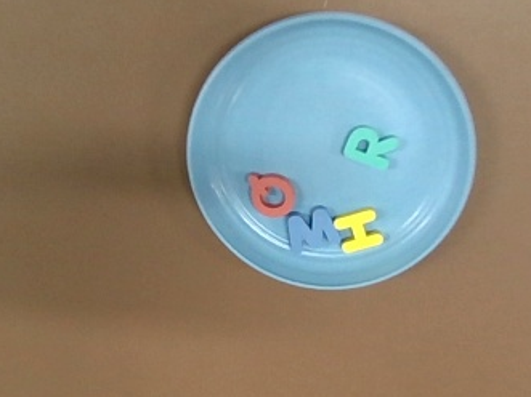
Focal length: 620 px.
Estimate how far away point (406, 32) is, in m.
0.410
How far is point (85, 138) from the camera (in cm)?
45.2
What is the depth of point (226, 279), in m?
0.497
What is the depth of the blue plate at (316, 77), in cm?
42.5
